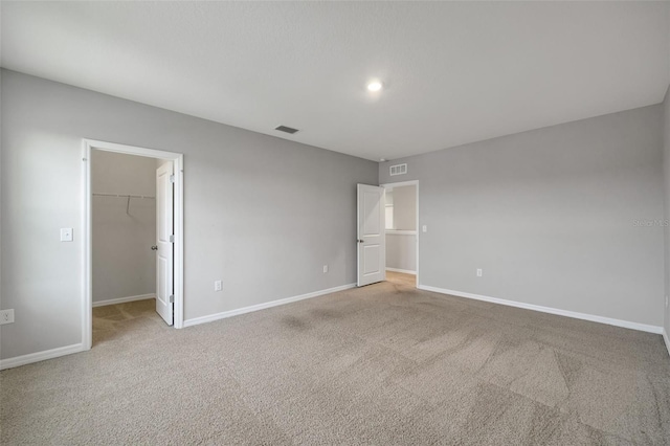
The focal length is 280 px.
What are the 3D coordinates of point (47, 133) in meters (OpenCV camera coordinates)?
(-2.66, -0.83, 2.57)

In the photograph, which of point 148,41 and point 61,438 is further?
point 148,41

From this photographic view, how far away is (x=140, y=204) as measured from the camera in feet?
15.3

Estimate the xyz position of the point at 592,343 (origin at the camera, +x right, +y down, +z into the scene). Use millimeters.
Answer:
(2615, 1230, 2826)

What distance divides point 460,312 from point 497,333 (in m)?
0.73

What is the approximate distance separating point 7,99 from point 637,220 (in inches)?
254

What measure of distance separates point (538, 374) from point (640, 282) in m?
2.12

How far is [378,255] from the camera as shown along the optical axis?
5781 millimetres

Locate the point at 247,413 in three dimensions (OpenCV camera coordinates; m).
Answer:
(-0.58, 1.25, 1.83)

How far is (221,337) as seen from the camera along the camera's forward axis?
303 cm

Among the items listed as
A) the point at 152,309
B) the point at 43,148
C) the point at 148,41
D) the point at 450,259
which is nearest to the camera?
the point at 148,41

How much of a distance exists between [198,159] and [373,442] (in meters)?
3.37

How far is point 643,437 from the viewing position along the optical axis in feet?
5.25

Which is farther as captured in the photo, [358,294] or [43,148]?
[358,294]

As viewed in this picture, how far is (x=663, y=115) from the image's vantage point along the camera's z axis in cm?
301

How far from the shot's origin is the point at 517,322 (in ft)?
11.2

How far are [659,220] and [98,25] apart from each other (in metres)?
5.49

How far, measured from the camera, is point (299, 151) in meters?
4.53

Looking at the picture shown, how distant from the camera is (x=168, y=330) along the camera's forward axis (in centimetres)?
323

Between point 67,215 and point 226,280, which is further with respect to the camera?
point 226,280

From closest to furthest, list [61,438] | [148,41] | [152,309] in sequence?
[61,438] < [148,41] < [152,309]

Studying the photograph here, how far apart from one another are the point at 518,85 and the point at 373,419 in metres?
3.09

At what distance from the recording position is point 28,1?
5.49 ft
